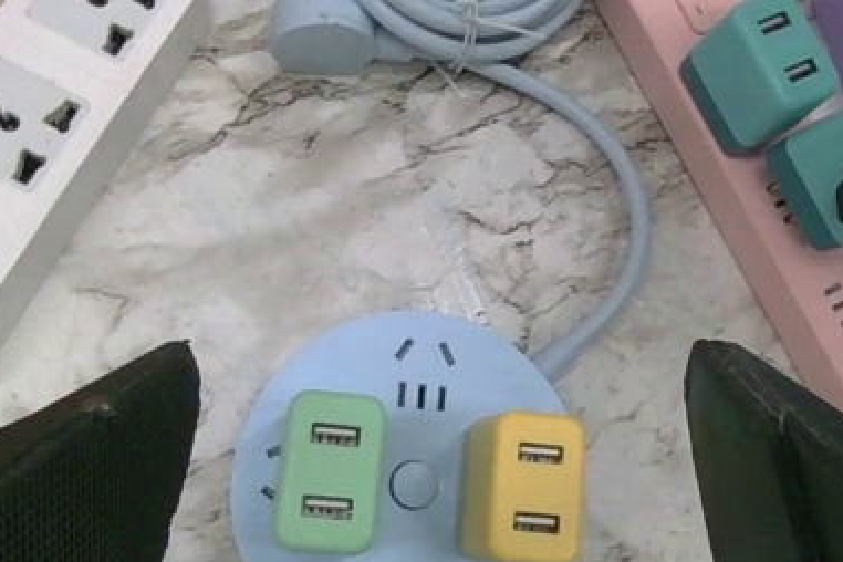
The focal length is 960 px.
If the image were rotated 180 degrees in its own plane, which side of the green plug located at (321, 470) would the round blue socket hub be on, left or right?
left
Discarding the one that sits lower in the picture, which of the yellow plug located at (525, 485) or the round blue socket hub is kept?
the round blue socket hub
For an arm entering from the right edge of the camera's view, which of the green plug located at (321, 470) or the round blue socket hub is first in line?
the round blue socket hub
